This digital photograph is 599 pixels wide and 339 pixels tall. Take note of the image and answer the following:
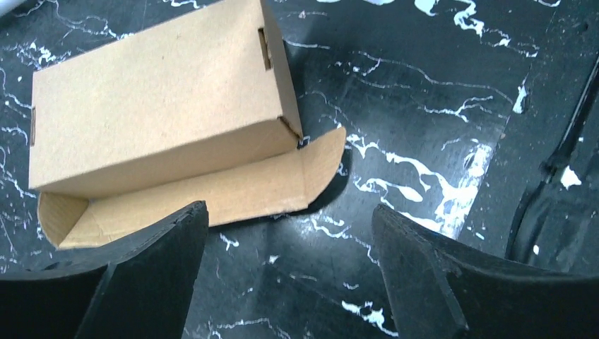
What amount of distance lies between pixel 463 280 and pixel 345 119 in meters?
0.157

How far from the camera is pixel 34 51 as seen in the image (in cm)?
30.5

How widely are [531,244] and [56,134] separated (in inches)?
12.22

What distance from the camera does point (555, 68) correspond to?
0.669ft

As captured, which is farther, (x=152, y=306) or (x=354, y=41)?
(x=354, y=41)

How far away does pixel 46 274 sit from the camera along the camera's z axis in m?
0.059

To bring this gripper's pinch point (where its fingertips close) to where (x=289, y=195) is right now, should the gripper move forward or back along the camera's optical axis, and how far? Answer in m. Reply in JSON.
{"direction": "forward", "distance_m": 0.042}

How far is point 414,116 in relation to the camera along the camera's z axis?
203 millimetres

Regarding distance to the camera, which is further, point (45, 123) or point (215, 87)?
point (45, 123)

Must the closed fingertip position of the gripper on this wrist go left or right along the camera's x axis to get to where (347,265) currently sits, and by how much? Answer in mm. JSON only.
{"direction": "right", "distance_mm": 37}

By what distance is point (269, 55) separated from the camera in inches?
7.03

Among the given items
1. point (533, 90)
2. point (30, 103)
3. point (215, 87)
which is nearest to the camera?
point (215, 87)

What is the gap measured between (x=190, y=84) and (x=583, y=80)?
25.2 cm

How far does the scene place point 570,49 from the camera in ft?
0.670

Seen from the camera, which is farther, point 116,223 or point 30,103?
point 30,103

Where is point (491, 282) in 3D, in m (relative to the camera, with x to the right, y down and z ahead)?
(0.039, 0.022, 0.060)

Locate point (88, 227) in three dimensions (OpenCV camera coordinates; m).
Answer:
(-0.149, 0.040, 0.220)

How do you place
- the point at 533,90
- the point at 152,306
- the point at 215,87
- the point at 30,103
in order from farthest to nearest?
1. the point at 30,103
2. the point at 533,90
3. the point at 215,87
4. the point at 152,306

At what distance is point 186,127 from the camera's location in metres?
0.182

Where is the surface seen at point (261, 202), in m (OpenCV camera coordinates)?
(-0.021, 0.019, 0.195)

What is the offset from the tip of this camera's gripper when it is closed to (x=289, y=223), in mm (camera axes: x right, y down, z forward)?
(0, 17, 59)

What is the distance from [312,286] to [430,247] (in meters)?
0.122

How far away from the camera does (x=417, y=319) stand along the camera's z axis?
96mm

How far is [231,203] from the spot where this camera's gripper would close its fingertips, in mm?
65

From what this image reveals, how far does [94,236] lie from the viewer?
21.0 cm

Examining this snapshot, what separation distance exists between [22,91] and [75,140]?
0.166 m

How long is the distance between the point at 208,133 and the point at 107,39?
19.6 centimetres
